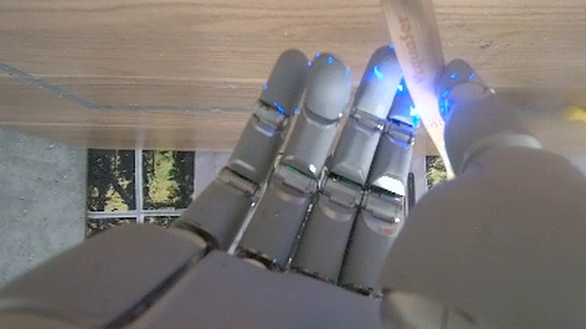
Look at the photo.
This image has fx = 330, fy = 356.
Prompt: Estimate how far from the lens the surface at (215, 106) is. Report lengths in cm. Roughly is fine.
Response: Roughly 45 cm

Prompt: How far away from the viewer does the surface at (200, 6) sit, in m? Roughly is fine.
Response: Roughly 0.25 m

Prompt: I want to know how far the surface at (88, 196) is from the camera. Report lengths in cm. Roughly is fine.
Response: Roughly 78 cm

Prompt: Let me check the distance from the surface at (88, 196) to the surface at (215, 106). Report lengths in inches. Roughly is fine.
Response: Roughly 19 in

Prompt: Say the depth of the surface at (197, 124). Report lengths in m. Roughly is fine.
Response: Roughly 0.53 m

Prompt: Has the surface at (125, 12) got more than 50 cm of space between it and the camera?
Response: Nope

